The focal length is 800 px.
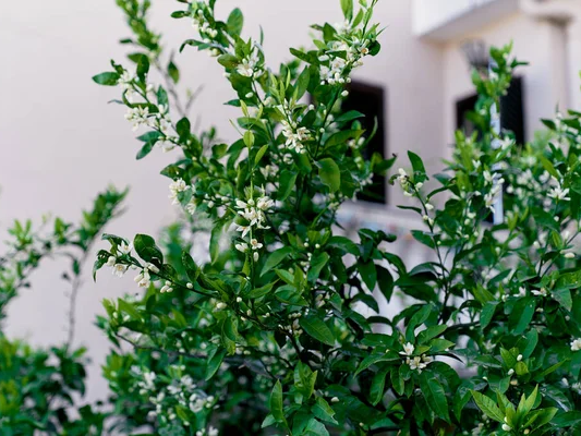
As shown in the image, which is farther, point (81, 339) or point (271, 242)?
point (81, 339)

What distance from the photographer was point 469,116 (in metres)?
2.60

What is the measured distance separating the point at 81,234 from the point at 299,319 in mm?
1534

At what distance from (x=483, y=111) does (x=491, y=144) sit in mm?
109

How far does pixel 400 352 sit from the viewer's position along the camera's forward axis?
154 cm

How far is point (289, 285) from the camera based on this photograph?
158 centimetres

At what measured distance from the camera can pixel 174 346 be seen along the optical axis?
194cm

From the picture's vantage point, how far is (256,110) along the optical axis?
1836mm

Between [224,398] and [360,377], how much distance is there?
27.7 inches

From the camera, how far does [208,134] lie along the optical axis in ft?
7.65

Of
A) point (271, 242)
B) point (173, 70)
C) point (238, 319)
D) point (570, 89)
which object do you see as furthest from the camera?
point (570, 89)

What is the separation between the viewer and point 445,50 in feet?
27.9

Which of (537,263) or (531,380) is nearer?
(531,380)

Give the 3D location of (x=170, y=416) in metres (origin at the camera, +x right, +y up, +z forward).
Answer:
(-0.31, -0.51, 2.05)

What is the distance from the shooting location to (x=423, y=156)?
318 inches

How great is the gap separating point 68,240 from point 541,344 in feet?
5.72

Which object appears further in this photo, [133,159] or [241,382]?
[133,159]

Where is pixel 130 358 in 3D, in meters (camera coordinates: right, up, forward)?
(-0.50, -0.44, 2.49)

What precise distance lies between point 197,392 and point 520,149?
1755 millimetres

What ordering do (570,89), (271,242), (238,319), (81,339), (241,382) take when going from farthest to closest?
(570,89)
(81,339)
(241,382)
(271,242)
(238,319)

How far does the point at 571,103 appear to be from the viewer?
7.82 metres

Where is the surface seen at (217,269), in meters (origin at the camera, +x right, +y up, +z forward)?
(-0.18, -0.13, 1.95)

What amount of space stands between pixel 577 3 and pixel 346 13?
661cm
